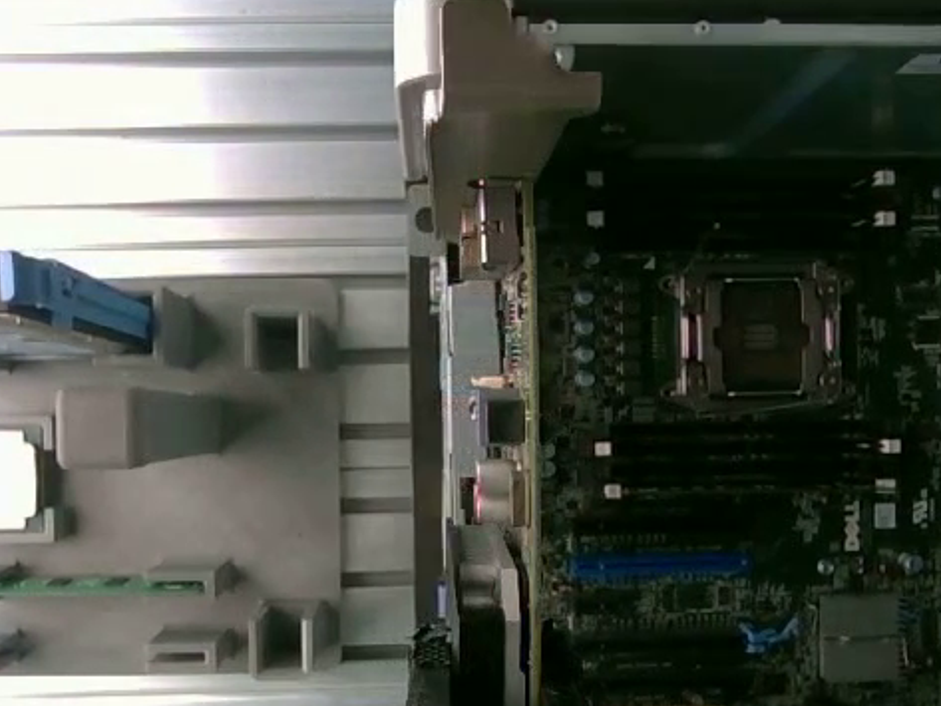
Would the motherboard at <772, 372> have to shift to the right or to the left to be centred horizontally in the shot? left
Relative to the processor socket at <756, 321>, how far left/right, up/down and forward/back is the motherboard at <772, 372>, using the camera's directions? 8 millimetres to the right, then 27 millimetres down, then 0 millimetres forward
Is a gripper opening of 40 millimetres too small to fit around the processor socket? yes
